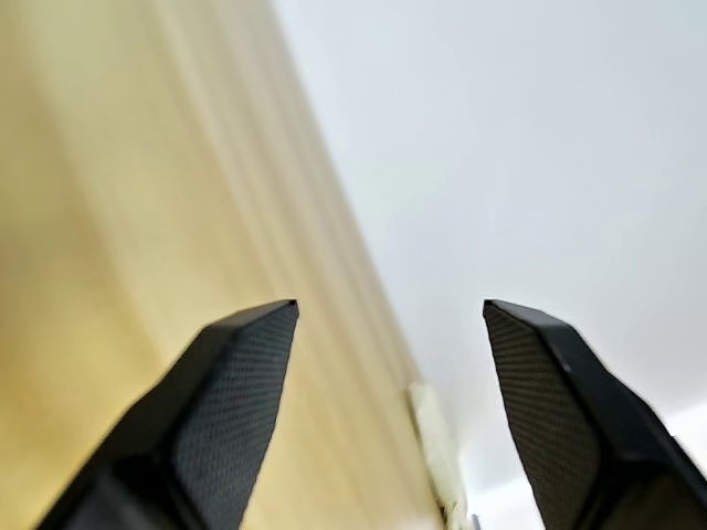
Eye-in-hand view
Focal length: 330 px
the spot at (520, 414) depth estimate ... 76mm
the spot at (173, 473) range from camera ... 58mm
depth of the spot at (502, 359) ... 88mm
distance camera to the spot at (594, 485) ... 51mm
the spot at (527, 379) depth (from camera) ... 73mm
